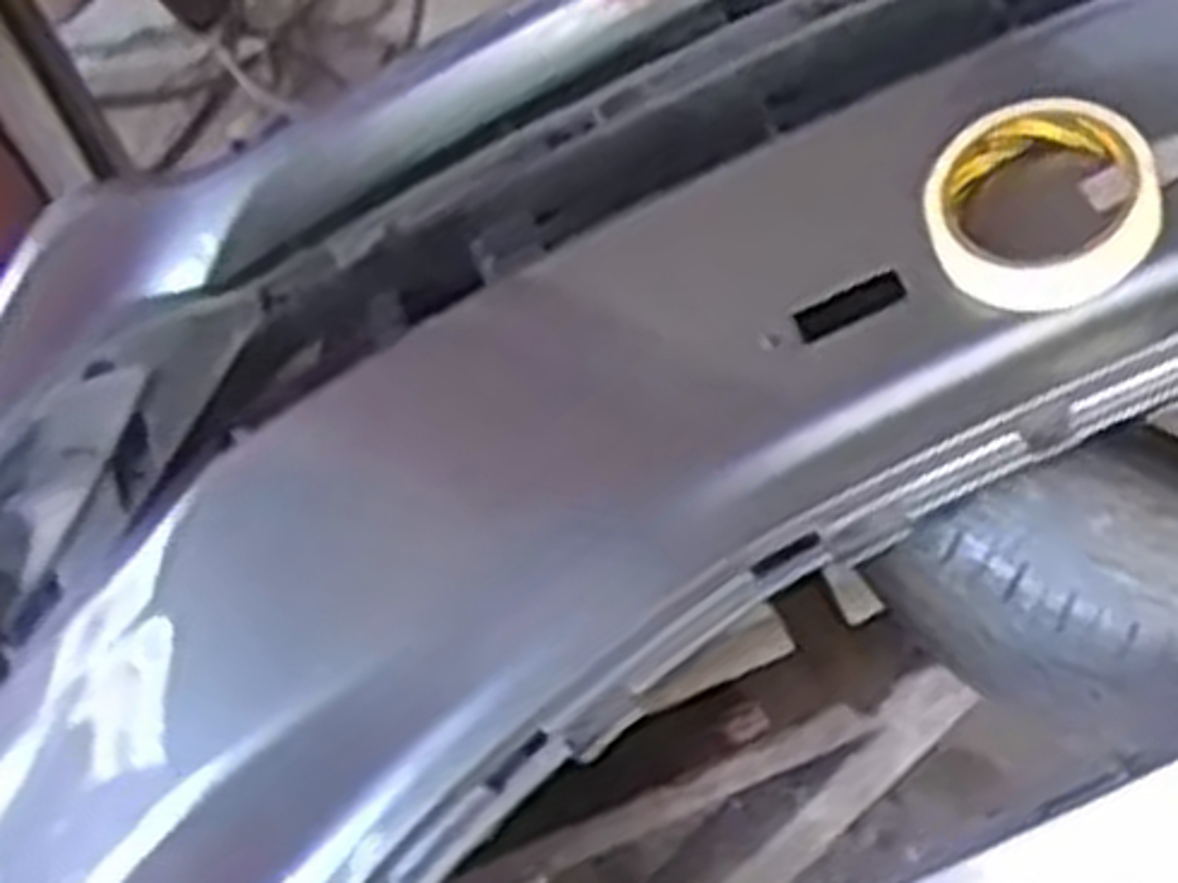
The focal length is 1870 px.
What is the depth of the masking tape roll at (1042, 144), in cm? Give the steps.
Edge pixels: (922, 205), (1164, 207)
Physical span ~ 10.2 cm
Apparent span = sqrt((1164 - 922)**2 + (207 - 205)**2) = 242 px
Distance = focal length * physical span / apparent span = 1870 * 10.2 / 242 = 78.8 cm
